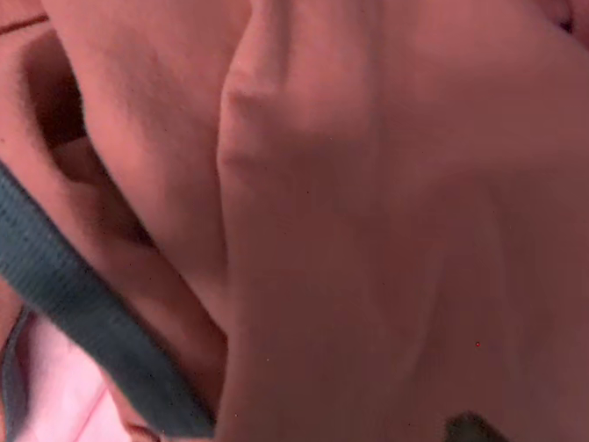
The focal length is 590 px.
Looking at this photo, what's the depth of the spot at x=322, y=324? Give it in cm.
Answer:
roughly 12.1 centimetres
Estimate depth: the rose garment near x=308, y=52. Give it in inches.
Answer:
roughly 4.9 inches
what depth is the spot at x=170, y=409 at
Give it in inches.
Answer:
roughly 5.0 inches
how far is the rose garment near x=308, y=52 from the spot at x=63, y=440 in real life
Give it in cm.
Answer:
roughly 15.9 centimetres
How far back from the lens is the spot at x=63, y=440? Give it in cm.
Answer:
roughly 20.9 centimetres
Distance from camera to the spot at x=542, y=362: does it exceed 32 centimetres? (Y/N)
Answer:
N
